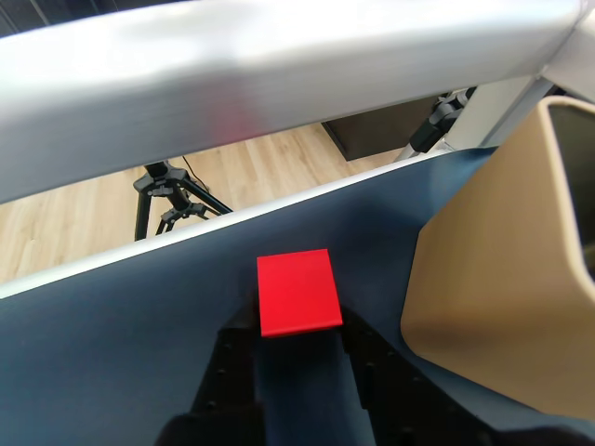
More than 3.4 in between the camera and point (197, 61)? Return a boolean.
false
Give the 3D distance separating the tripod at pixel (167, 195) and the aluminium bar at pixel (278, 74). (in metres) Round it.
0.41 m
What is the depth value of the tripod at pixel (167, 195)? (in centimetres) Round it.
42 cm
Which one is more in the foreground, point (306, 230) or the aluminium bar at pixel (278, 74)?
the aluminium bar at pixel (278, 74)
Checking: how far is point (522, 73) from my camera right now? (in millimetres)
116 mm
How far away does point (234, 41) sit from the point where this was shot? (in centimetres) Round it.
7 cm
